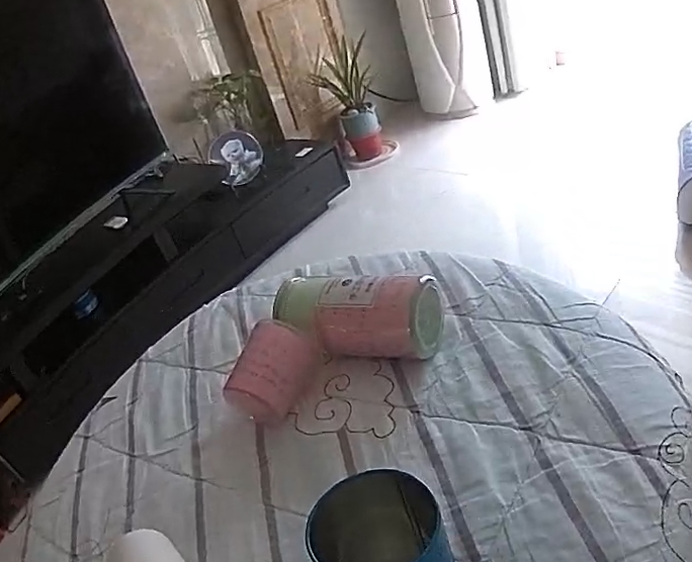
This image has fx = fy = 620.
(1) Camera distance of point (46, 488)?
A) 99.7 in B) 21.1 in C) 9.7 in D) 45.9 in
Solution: B
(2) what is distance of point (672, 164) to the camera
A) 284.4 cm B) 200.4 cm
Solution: B
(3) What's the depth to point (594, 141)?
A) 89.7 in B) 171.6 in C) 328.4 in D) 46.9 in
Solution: A
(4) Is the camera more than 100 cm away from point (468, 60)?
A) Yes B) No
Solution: A
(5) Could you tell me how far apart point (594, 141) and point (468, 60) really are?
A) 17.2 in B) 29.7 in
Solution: B
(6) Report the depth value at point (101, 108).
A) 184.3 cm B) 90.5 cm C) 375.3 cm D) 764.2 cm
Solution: A
